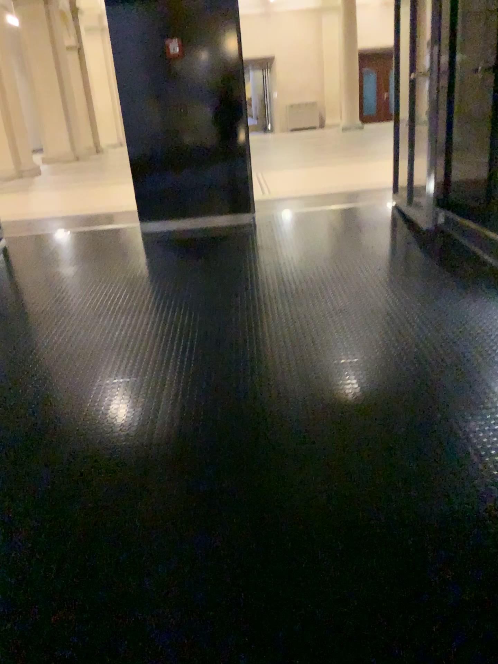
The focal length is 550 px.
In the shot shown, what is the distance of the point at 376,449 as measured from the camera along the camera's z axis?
196cm

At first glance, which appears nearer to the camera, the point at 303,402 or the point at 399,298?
the point at 303,402

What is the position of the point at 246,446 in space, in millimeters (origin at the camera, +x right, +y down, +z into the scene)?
(-5, 448, 2035)

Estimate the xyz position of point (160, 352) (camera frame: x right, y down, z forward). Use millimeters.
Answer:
(-436, 141, 2766)

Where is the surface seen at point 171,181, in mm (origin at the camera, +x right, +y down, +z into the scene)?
(-685, -1280, 4934)

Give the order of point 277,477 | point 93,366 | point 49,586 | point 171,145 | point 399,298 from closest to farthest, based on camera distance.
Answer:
point 49,586 → point 277,477 → point 93,366 → point 399,298 → point 171,145

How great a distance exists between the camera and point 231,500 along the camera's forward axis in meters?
1.79

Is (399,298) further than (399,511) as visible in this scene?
Yes

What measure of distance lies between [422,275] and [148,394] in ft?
6.56

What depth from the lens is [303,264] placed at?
3.90 meters

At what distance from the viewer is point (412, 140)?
13.0ft

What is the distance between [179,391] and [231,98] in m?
3.15

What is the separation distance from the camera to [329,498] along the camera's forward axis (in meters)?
1.74

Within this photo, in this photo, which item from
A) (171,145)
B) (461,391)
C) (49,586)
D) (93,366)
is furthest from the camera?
(171,145)

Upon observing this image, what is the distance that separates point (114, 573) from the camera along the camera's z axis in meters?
1.53

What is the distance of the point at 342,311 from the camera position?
10.3ft

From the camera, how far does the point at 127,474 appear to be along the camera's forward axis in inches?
76.3

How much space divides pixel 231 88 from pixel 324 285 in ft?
7.07

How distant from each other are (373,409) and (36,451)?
4.33 ft

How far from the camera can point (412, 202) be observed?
13.3 ft

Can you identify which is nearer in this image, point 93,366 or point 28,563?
point 28,563

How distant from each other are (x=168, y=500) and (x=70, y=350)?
4.26 feet

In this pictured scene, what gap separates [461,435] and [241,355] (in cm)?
109
